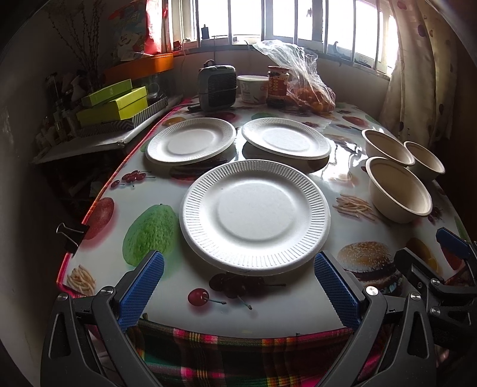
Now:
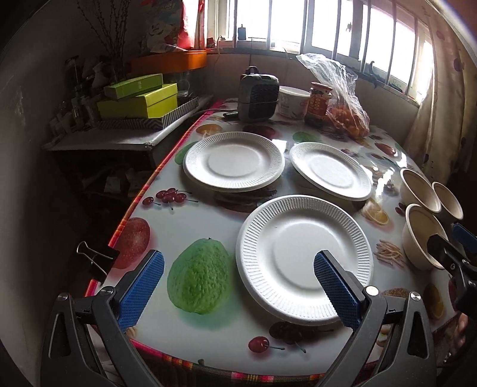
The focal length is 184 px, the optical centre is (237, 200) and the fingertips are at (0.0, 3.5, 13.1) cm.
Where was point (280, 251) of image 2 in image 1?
[225, 208]
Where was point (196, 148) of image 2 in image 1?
[158, 136]
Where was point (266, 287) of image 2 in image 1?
[207, 240]
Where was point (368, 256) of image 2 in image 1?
[323, 208]
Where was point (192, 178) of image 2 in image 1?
[152, 159]
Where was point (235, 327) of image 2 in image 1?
[175, 279]
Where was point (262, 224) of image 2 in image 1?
[206, 187]
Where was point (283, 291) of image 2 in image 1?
[225, 243]
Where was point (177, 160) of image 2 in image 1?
[142, 149]
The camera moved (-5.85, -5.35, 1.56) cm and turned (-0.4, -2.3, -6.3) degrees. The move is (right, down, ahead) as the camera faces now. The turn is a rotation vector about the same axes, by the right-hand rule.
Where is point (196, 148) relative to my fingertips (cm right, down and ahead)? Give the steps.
Same point in image 1: (158, 136)
Lens distortion: too large to triangulate
Estimated depth ~ 33.9 cm
Right of the camera ~ -7.9 cm
Down from the camera ~ -10.2 cm
From the fingertips = (right, down, depth) - fingertips = (-7.9, -10.2, 33.9) - (0.0, 3.5, 13.1) = (-7.9, -13.7, 20.8) cm
If I closed now, would that point be between the fingertips? no
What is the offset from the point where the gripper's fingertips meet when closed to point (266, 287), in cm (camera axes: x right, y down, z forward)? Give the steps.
Same point in image 1: (207, 240)
Lens distortion: too large to triangulate
Estimated depth ~ 16.7 cm
Right of the camera ~ 2.9 cm
Down from the camera ~ 8.6 cm
From the fingertips = (right, down, depth) - fingertips = (2.9, 8.6, 16.7) - (0.0, 3.5, 13.1) = (2.9, 5.1, 3.6) cm
If I closed now, would that point be between the fingertips? no
